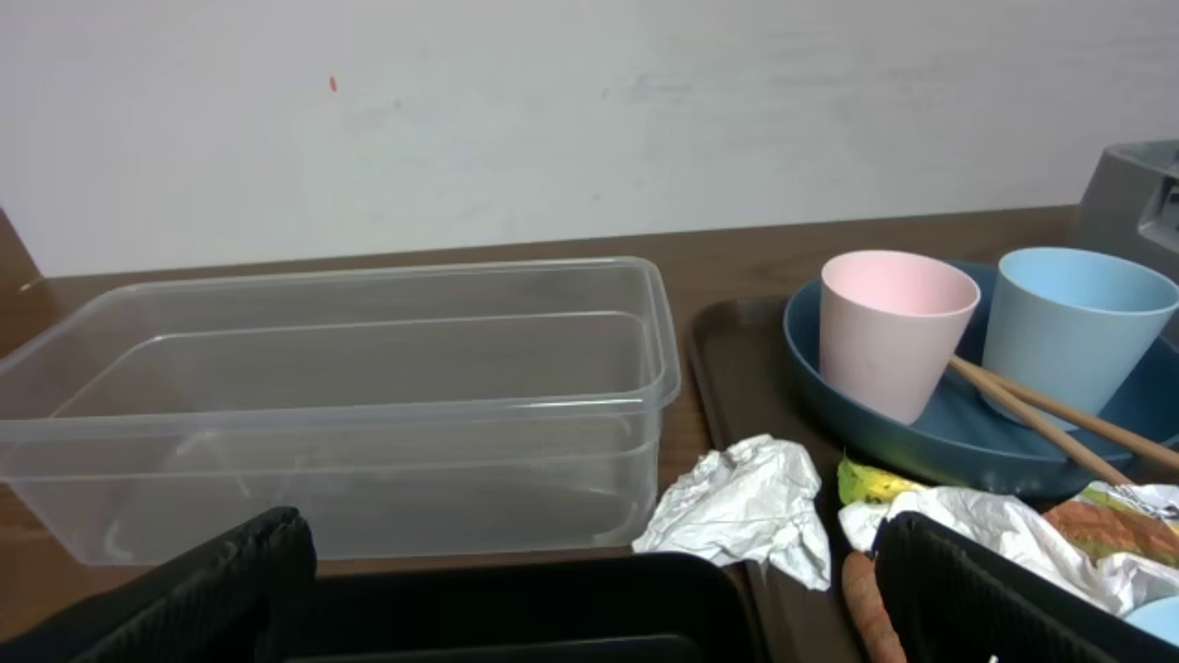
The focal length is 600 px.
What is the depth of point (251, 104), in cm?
53.3
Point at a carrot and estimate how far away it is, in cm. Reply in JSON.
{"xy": [861, 592], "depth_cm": 23.4}
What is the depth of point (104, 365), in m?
0.325
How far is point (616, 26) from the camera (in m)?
0.510
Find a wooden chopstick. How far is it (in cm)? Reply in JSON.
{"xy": [1078, 452], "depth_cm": 24.6}
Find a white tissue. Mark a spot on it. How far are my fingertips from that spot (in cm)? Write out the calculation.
Where the fingertips would meet: pixel (588, 544), depth ≈ 9.5 cm
White tissue: pixel (734, 512), depth ≈ 25.5 cm
Ahead = object depth - fingertip depth = 25.5 - 9.5 = 16.0 cm
Right of the fingertips ≈ 6.0 cm
Down from the fingertips ≈ 4.3 cm
Straight-line distance = sqrt(ahead^2 + right^2 + down^2) = sqrt(16.0^2 + 6.0^2 + 4.3^2) = 17.6 cm
